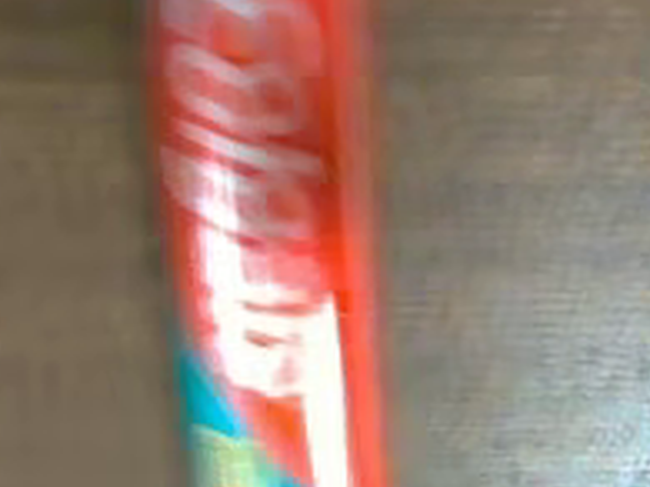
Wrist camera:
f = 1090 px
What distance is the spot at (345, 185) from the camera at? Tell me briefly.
13.3 centimeters.
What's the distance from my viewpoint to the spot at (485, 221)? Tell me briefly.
Close to 13.8 centimeters.
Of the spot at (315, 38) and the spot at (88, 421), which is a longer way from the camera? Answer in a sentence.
The spot at (88, 421) sits farther back.
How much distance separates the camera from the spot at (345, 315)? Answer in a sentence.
It's 13.9 centimeters away.
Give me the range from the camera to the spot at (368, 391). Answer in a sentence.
It's roughly 14.5 centimeters from the lens.
